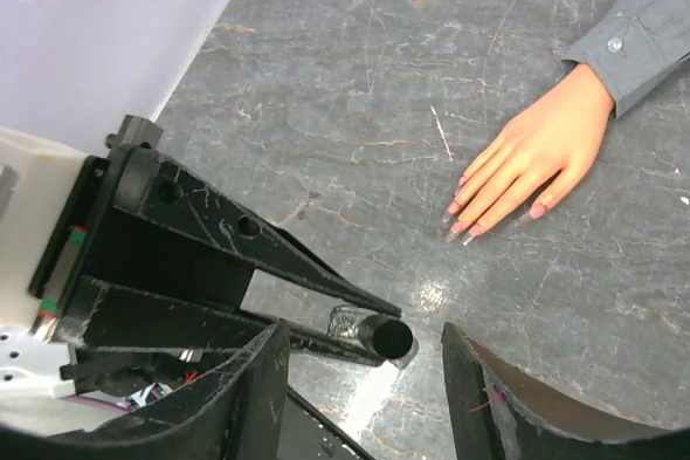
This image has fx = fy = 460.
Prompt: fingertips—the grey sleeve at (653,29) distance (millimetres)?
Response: 394

